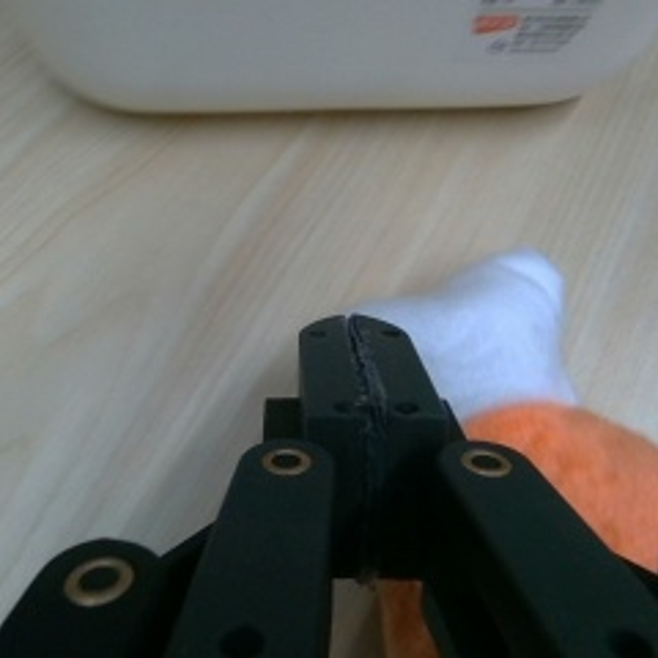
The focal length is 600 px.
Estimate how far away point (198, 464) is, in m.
0.126
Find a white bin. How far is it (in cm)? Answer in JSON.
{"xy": [330, 53], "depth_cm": 14.0}
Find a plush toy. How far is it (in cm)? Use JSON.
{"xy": [593, 464], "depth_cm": 9.3}
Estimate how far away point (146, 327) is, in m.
0.139
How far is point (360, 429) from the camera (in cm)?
7.8
